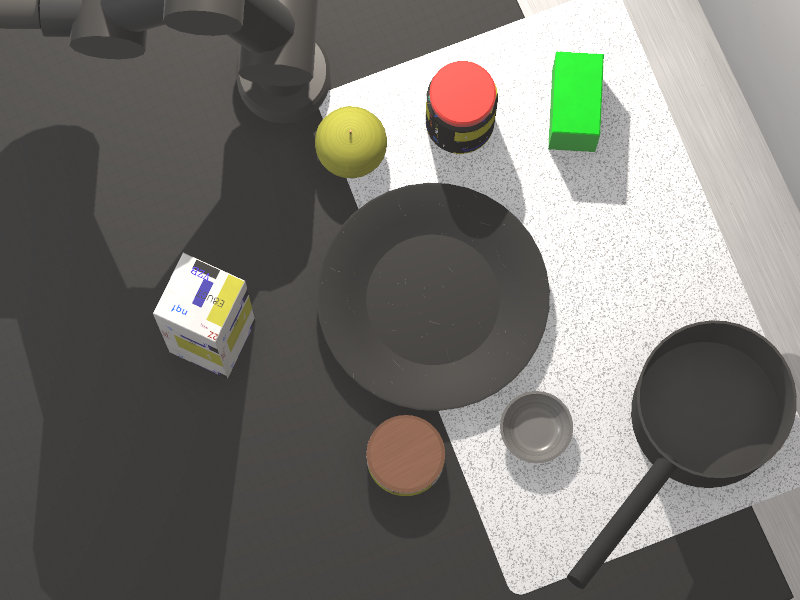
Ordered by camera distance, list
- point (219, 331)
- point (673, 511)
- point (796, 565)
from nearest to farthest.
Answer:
1. point (219, 331)
2. point (673, 511)
3. point (796, 565)

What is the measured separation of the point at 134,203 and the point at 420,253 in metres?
0.324

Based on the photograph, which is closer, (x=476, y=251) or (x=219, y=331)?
(x=219, y=331)

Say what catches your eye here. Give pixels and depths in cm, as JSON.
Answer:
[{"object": "can", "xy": [405, 455], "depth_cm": 279.6}, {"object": "bowl", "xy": [536, 427], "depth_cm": 283.4}]

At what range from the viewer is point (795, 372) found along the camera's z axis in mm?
3483

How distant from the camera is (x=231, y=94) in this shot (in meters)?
2.916

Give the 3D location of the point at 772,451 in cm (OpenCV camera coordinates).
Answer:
(39.9, 16.2, 277.3)

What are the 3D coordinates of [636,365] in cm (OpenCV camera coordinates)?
(26.1, 7.2, 285.3)

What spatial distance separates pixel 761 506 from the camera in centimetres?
344.5

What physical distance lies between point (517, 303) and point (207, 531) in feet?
1.384

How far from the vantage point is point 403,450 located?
2.797 meters

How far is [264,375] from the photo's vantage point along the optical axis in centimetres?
284.9

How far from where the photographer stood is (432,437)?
2.801 m

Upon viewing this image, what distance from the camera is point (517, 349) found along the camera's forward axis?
2839mm

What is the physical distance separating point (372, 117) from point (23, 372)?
18.72 inches

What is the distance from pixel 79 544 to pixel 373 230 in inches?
18.55

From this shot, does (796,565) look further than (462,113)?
Yes

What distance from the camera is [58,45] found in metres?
2.927
